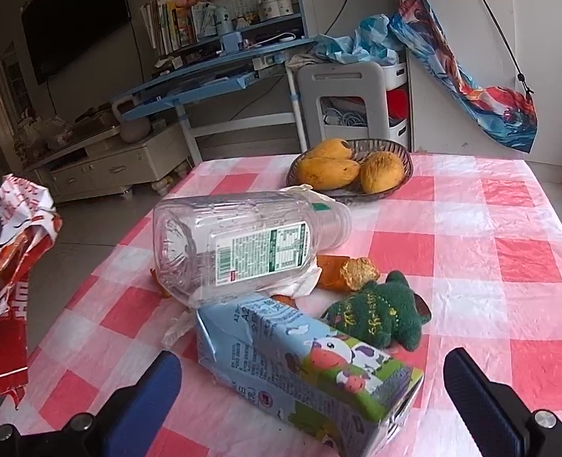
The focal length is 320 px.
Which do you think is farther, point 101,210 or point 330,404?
point 101,210

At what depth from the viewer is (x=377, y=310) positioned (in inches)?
7.12

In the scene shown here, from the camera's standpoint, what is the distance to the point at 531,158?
943 millimetres

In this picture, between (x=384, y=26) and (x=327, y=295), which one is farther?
(x=384, y=26)

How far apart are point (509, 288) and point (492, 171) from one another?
19.3 centimetres

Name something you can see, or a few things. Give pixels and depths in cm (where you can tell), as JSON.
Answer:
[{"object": "clear ribbed bottle", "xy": [238, 238]}, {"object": "creased milk carton", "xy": [306, 374], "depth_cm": 13.1}]

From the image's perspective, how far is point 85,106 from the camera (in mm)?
1852

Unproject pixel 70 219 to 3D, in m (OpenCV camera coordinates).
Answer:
(-1.396, -0.096, 1.793)

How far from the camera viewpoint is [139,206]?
5.120 ft

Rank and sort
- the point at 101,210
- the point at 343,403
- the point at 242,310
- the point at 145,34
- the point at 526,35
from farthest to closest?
the point at 101,210 → the point at 145,34 → the point at 526,35 → the point at 242,310 → the point at 343,403

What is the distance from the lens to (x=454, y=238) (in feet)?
0.818

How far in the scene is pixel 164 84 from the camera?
113.6 cm

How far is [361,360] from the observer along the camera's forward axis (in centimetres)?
12.6

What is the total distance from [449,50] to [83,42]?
2.054 meters

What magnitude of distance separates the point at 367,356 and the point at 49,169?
2.534 metres

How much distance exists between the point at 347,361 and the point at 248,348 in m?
0.060

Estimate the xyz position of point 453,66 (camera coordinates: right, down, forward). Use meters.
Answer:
(0.543, -0.551, 0.847)

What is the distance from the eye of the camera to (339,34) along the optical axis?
3.826 ft
